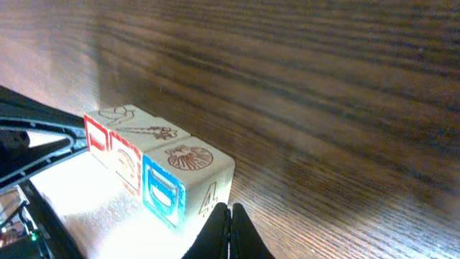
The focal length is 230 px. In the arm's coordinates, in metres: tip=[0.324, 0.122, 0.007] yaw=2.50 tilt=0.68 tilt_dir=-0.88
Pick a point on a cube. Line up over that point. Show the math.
Cube: pixel (187, 169)
Where the gripper would land: (251, 195)
Gap right in the picture ≈ -0.018 m
Gap up in the picture ≈ 0.017 m
Picture right, in the arm's axes = (cos(yaw), sin(yaw)) = (cos(2.50), sin(2.50)) = (-0.801, 0.598)
Picture up, in the arm's axes = (-sin(yaw), cos(yaw)) = (-0.598, -0.801)
Move = gap right * picture right + gap up * picture up = -0.018 * (-0.801, 0.598) + 0.017 * (-0.598, -0.801) = (0.004, -0.024) m
Goal = tip + move = (0.324, 0.122) + (0.004, -0.024) = (0.328, 0.098) m
Length of the move = sqrt(0.004^2 + (-0.024)^2) = 0.024 m
Lined up already (within 0.02 m)? 0.024 >= 0.02, so no
